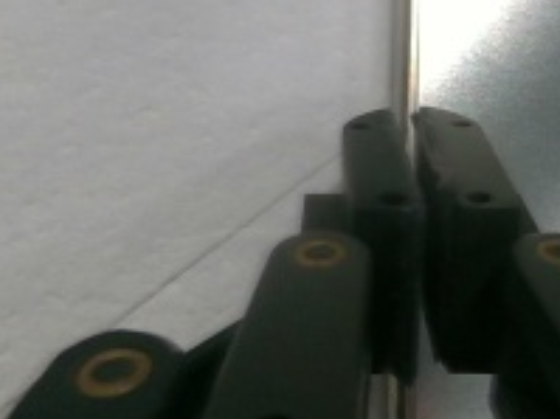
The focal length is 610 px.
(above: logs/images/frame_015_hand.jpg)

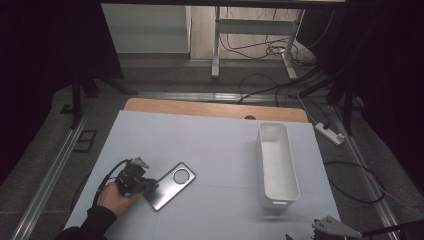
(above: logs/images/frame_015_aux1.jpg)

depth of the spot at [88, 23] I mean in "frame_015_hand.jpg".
11.2cm
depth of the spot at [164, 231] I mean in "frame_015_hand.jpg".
10.6cm
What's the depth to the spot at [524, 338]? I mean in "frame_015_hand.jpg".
6.8cm
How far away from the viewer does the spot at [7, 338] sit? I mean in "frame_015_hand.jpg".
10.2cm
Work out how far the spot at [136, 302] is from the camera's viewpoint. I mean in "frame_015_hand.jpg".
10.4cm
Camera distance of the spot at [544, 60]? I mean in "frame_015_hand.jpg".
11.4cm
